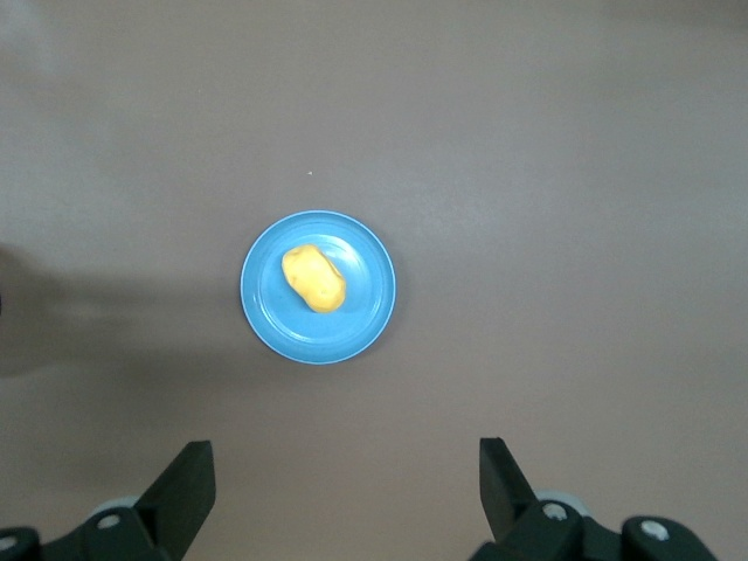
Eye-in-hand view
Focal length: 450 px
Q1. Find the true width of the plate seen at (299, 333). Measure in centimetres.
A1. Approximately 19.7cm.

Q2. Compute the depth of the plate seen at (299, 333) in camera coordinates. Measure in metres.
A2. Close to 0.592m.

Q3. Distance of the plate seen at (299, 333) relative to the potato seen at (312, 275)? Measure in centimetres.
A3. About 9.3cm.

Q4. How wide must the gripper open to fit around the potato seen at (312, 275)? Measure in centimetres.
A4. I'd put it at 5.4cm.

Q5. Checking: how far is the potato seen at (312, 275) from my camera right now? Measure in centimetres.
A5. The potato seen at (312, 275) sits about 54.3cm away.

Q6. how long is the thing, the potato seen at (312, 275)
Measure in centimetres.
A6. 9.2cm or so.

